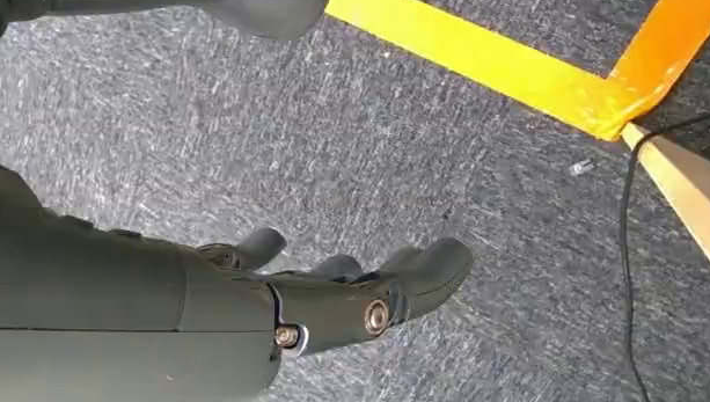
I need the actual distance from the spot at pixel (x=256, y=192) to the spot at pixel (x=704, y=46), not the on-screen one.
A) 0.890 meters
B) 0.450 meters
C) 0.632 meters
C
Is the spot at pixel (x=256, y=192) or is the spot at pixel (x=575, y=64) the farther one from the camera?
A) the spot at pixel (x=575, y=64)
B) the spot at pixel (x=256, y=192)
B
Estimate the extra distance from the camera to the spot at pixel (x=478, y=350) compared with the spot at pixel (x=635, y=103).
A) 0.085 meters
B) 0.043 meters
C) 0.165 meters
C
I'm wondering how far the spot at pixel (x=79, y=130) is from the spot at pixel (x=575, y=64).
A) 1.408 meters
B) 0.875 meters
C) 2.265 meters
B
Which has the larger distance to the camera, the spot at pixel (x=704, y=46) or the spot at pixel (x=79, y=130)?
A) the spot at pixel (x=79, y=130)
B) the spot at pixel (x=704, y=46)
A
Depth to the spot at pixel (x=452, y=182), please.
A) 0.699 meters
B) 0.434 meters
A
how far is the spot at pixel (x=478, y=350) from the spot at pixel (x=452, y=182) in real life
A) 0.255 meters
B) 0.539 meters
A
